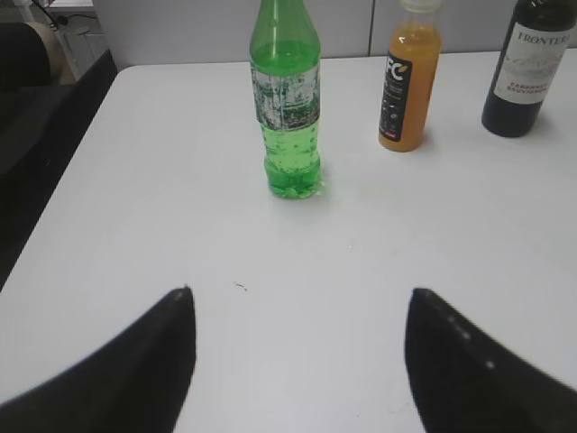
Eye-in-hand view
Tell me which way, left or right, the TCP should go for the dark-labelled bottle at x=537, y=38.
right
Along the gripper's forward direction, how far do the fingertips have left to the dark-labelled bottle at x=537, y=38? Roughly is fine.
about 35 cm
